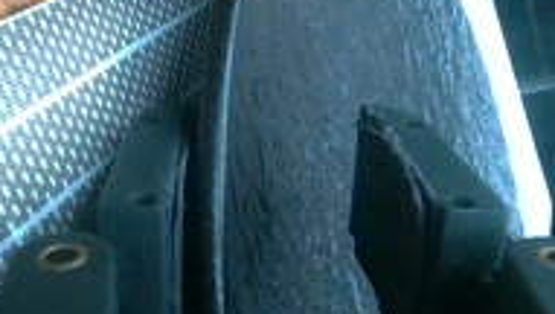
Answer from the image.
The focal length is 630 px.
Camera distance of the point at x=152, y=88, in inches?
I'd estimate 4.3 inches.
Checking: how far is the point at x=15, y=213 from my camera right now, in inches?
It's 3.2 inches away.
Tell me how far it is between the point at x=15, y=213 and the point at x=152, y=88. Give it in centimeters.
~3.7 centimeters
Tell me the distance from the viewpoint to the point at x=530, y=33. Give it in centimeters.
Its depth is about 170.3 centimeters.
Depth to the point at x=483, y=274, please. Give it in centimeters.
7.6 centimeters or so.
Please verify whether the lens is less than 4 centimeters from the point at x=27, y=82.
no
